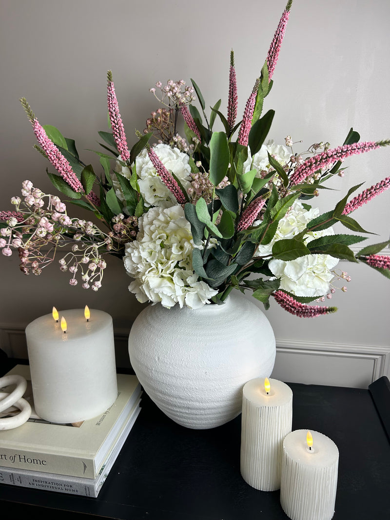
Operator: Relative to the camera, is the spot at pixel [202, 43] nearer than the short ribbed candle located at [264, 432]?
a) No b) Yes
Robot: a)
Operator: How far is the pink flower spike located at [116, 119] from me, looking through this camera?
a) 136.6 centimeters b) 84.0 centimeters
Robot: b)
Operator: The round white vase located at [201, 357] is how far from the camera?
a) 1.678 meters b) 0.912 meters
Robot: b)
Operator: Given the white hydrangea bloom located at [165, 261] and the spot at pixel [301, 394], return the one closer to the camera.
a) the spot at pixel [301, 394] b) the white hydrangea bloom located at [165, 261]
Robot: b)
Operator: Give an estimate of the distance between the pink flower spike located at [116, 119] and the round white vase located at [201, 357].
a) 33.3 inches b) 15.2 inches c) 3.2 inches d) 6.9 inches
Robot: b)
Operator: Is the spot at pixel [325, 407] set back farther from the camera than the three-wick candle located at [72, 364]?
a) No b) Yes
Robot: b)
